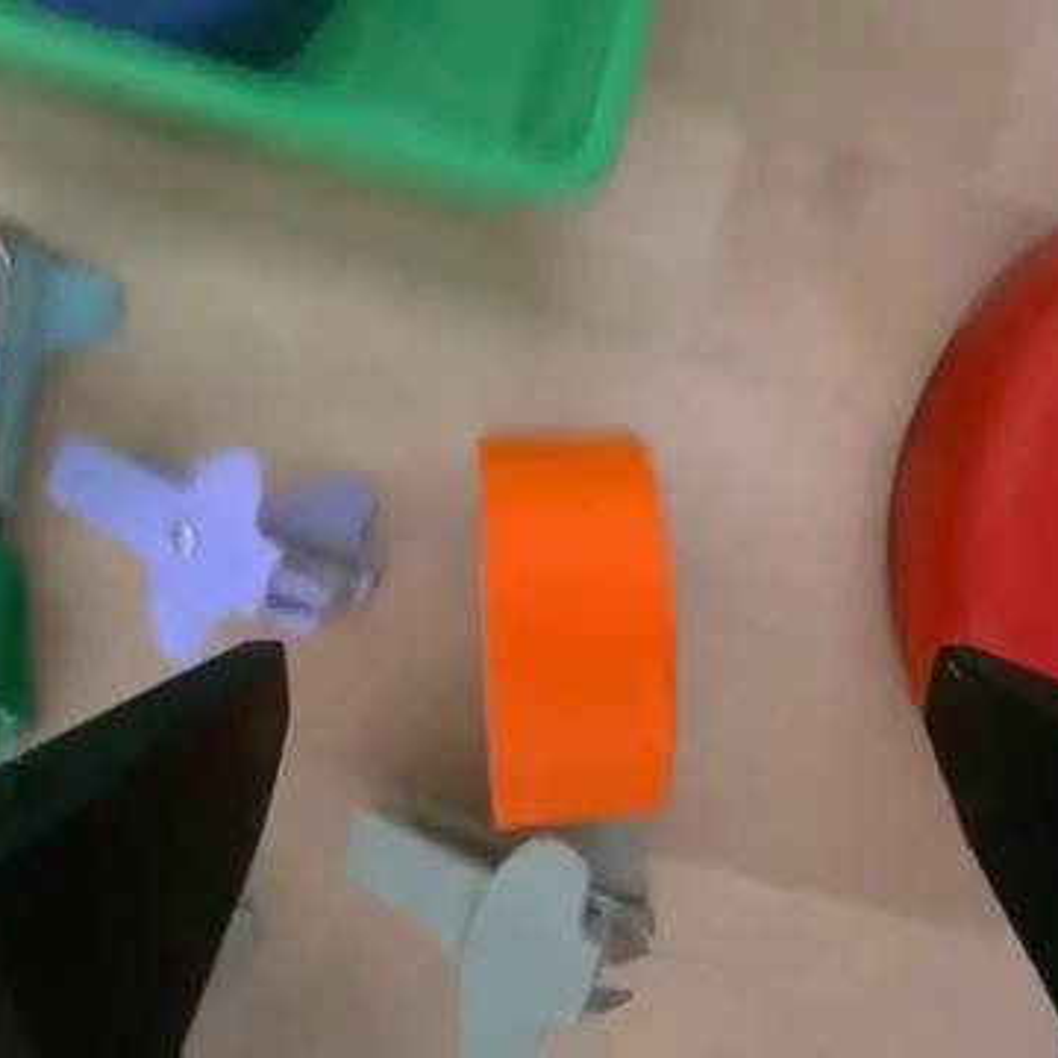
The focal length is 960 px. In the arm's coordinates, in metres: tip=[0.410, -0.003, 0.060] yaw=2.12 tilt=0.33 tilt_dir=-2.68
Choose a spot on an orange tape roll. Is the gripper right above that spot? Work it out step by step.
Orange tape roll: at (577, 556)
Going straight down, the gripper lands at: (607, 666)
Offset right in the picture ≈ -0.004 m
Offset up in the picture ≈ 0.014 m
Picture right, in the arm's axes = (cos(yaw), sin(yaw)) = (cos(2.12), sin(2.12)) = (-0.522, 0.853)
Picture up, in the arm's axes = (-sin(yaw), cos(yaw)) = (-0.853, -0.522)
Move = offset right * picture right + offset up * picture up = -0.004 * (-0.522, 0.853) + 0.014 * (-0.853, -0.522) = (-0.010, -0.011) m
New position = tip + move = (0.410, -0.003) + (-0.010, -0.011) = (0.400, -0.014) m
Distance to move = sqrt((-0.010)^2 + (-0.011)^2) = 0.015 m
Lined up (within 0.02 m)? 0.015 < 0.02, so yes
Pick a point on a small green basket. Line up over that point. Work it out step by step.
Small green basket: at (459, 98)
Going straight down, the gripper lands at: (607, 666)
Offset right in the picture ≈ -0.022 m
Offset up in the picture ≈ 0.098 m
Picture right, in the arm's axes = (cos(yaw), sin(yaw)) = (cos(2.12), sin(2.12)) = (-0.522, 0.853)
Picture up, in the arm's axes = (-sin(yaw), cos(yaw)) = (-0.853, -0.522)
Move = offset right * picture right + offset up * picture up = -0.022 * (-0.522, 0.853) + 0.098 * (-0.853, -0.522) = (-0.072, -0.070) m
New position = tip + move = (0.410, -0.003) + (-0.072, -0.070) = (0.338, -0.073) m
Distance to move = sqrt((-0.072)^2 + (-0.070)^2) = 0.100 m
Lined up before the move (within 0.02 m)? 0.100 >= 0.02, so no
